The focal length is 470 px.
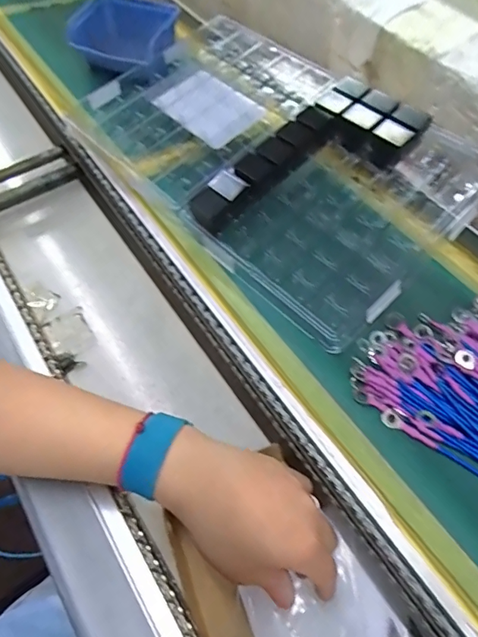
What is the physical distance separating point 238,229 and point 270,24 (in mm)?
410

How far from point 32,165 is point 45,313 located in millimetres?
229

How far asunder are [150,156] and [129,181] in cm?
3.4

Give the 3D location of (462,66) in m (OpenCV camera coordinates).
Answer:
(0.200, -0.225, 0.422)

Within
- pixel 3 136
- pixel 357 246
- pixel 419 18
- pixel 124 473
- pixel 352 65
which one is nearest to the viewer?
pixel 124 473

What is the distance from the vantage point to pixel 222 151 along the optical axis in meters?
0.449

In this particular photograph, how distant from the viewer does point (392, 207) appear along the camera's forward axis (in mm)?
390

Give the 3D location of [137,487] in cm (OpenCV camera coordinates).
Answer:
(-5.6, 9.3, 25.9)

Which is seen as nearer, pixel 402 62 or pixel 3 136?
pixel 402 62

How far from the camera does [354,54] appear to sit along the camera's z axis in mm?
514

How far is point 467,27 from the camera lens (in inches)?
17.68

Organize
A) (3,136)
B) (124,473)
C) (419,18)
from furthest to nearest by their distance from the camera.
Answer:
1. (3,136)
2. (419,18)
3. (124,473)

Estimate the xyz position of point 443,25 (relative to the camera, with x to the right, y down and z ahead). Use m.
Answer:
(0.197, -0.283, 0.455)

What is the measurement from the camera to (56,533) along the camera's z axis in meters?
0.272

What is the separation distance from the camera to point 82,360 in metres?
0.476

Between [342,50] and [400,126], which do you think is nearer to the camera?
[400,126]

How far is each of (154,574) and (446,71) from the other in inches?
18.53

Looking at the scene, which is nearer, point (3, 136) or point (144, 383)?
point (144, 383)

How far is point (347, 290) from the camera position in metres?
0.359

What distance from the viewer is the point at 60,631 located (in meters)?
0.367

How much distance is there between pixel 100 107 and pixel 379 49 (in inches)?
11.58

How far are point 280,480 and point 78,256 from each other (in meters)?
0.389

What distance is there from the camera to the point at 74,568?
0.867 feet
